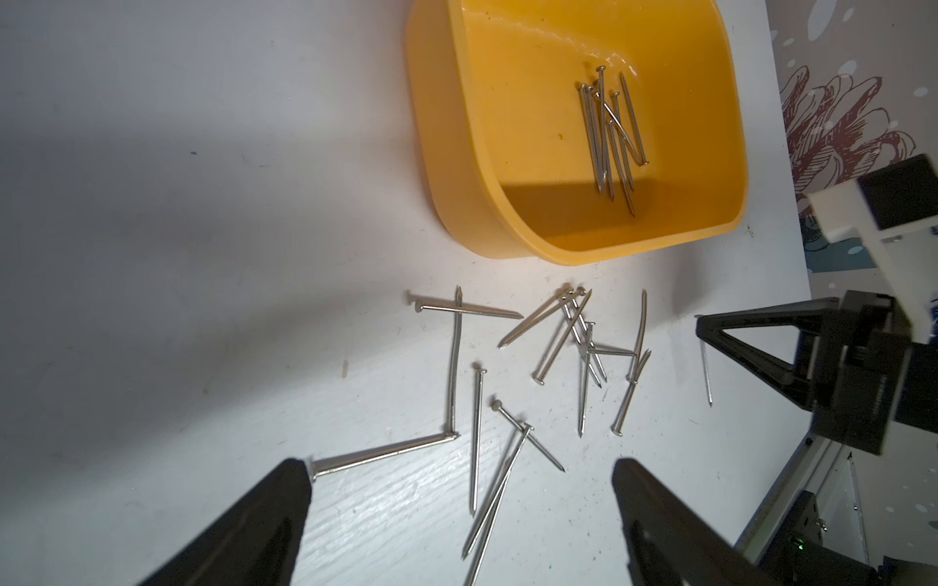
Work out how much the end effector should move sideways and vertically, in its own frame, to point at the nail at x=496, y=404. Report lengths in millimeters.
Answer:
right 19 / down 54
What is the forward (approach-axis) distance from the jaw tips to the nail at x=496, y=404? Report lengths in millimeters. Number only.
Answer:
78
